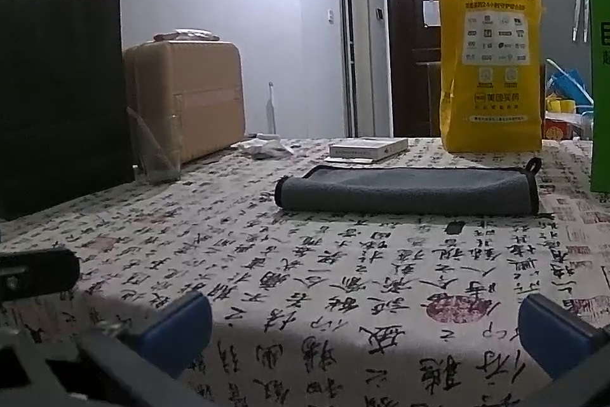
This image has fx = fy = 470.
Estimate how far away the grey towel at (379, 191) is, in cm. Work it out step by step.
True size ≈ 28.5 cm
Endpoints: (275, 195), (536, 186)
Apparent size = √((536 − 275)² + (195 − 186)²) = 261 px
Distance from the camera = focal length × true size ÷ apparent size = 470 × 28.5 ÷ 261 = 51.3 cm
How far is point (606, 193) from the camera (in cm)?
53.9
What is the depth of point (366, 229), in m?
0.461
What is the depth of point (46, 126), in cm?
57.4
